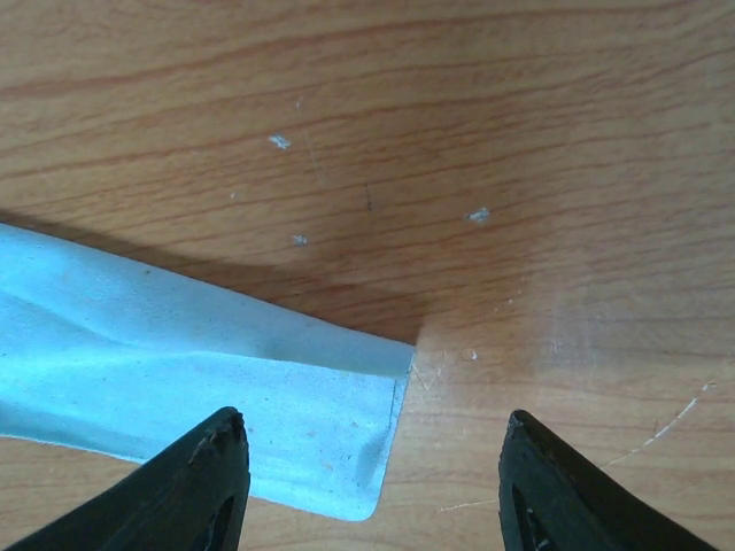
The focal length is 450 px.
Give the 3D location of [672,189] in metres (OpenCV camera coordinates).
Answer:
(0.064, -0.017, 0.093)

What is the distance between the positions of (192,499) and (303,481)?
0.214 ft

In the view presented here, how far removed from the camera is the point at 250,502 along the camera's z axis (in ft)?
0.445

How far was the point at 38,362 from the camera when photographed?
0.422 ft

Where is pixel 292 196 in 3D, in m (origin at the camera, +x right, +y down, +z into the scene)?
(-0.018, -0.018, 0.105)

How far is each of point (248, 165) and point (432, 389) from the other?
0.071 metres

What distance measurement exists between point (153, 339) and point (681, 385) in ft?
0.420

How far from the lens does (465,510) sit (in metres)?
0.125

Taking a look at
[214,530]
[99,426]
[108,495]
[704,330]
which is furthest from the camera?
[99,426]

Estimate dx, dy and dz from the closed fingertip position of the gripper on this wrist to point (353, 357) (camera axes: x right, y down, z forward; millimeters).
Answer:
(-5, -13, 7)

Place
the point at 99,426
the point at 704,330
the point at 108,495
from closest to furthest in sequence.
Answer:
the point at 108,495
the point at 704,330
the point at 99,426

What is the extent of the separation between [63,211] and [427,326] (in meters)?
0.098

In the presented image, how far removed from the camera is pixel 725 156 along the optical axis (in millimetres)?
90

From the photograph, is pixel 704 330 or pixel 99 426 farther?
pixel 99 426

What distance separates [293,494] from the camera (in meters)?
0.131

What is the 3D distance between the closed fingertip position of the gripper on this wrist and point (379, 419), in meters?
0.025

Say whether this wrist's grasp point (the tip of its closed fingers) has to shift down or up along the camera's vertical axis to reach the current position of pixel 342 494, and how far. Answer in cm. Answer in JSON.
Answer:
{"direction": "down", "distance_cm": 3.1}

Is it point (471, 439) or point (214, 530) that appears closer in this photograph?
point (214, 530)

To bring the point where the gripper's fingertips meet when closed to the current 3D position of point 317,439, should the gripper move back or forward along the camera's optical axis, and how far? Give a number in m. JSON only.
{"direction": "forward", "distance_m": 0.029}

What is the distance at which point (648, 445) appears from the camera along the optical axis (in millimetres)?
111

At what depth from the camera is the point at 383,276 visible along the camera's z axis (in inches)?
4.25

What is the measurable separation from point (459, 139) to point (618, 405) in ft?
0.245

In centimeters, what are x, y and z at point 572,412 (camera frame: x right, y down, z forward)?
(5.1, 3.5, 11.1)

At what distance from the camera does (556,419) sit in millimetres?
112

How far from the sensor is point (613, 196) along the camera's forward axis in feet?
0.311

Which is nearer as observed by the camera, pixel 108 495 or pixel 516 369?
pixel 108 495

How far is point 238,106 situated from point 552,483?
9.7cm
